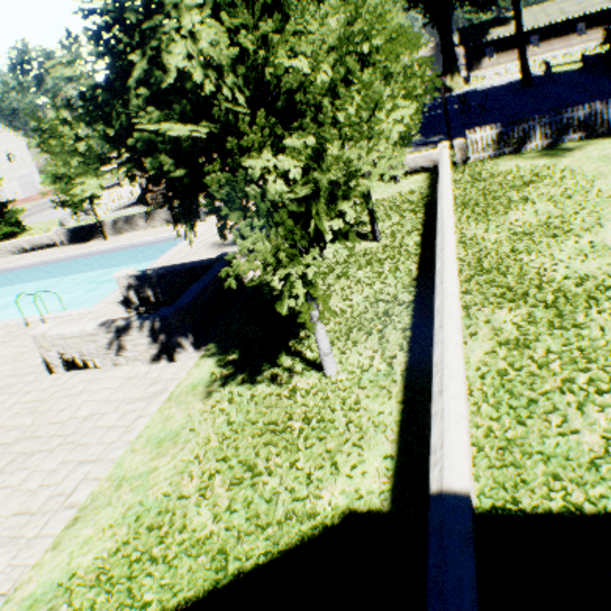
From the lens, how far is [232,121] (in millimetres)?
5975

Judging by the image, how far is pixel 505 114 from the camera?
2930 cm

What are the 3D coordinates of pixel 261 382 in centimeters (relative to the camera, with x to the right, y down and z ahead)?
(-75, 128, 869)

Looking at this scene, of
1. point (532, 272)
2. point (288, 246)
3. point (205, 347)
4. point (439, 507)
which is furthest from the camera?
point (205, 347)

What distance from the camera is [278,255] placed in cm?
633

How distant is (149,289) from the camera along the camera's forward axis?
1364cm

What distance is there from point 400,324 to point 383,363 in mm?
1285

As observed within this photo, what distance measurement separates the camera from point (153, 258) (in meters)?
22.8

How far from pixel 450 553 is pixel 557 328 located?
4.98 metres

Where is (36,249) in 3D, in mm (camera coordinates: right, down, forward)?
(-14663, -3136, 27168)

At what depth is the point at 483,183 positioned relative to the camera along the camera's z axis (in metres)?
16.5

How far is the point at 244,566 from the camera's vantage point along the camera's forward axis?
5.50 m

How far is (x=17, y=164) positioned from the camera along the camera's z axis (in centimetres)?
6576

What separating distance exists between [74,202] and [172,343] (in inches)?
640

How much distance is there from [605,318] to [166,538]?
6.93m

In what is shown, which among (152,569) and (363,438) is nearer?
(152,569)

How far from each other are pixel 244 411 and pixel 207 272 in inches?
186

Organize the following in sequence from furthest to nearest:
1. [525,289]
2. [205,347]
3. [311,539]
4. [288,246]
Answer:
[205,347] > [525,289] > [288,246] > [311,539]

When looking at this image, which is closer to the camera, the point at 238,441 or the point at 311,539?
the point at 311,539

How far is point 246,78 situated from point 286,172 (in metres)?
1.27

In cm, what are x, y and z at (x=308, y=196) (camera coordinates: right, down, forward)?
(3, -144, 640)

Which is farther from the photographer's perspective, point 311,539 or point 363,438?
point 363,438

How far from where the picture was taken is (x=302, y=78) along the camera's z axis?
5.75 m
